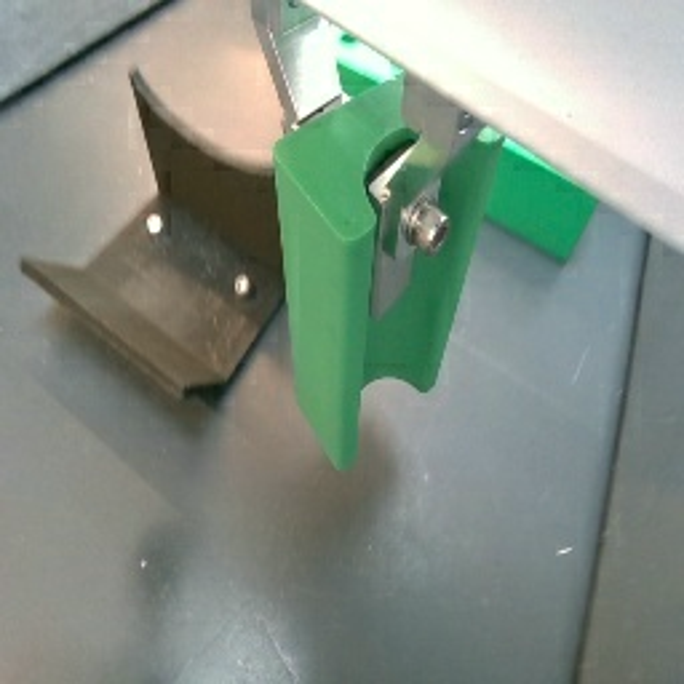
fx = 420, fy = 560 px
### how far away is the spot at (x=265, y=658) from the camera in this shot
It's 18.6 cm away.

### What is the direct line distance between the spot at (x=204, y=623) and the spot at (x=597, y=351)?
Around 26.5 cm.

### i need the depth for the spot at (x=129, y=594)
Depth: 19.4 cm.

### How far from the camera would you say the spot at (x=129, y=503) is?
Approximately 21.2 cm.

### The spot at (x=567, y=343) — depth?
I'd estimate 27.6 cm.

### I'd like to know which is nearer the camera: the spot at (x=597, y=351) or the spot at (x=204, y=623).
Pretty sure it's the spot at (x=204, y=623).

